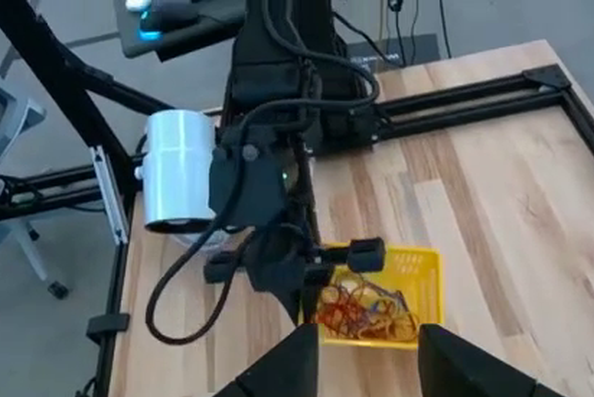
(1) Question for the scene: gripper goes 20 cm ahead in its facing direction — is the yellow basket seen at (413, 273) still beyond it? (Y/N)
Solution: Y
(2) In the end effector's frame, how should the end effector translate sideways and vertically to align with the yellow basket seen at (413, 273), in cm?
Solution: right by 9.1; down by 14.8
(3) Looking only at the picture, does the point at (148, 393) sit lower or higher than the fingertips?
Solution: lower
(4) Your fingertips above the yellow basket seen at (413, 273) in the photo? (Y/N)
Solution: N
